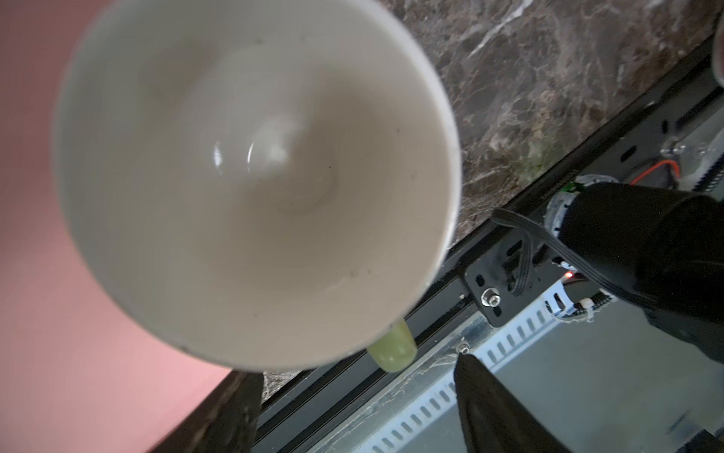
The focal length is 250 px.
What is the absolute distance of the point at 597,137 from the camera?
0.195 meters

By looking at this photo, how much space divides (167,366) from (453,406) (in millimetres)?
239

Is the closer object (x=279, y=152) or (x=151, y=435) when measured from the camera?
(x=279, y=152)

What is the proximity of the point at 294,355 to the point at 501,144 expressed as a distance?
0.186 m

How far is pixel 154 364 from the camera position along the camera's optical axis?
16.5 cm

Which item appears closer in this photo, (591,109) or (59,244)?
(59,244)

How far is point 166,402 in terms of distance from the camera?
0.174 meters

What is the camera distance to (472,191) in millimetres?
187

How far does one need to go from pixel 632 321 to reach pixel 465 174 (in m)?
0.260

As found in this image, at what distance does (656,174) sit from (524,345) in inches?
6.69

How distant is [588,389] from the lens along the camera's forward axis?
280 millimetres

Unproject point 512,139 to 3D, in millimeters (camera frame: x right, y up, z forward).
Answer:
(110, 59, 182)

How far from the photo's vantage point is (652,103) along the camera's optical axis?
196 mm

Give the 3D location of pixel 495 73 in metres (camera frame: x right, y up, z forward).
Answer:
(0.090, 0.094, 0.166)

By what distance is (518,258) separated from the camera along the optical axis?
0.648ft

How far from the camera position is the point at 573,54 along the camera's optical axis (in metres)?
0.175

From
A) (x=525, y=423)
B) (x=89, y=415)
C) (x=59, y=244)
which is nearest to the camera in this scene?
(x=525, y=423)
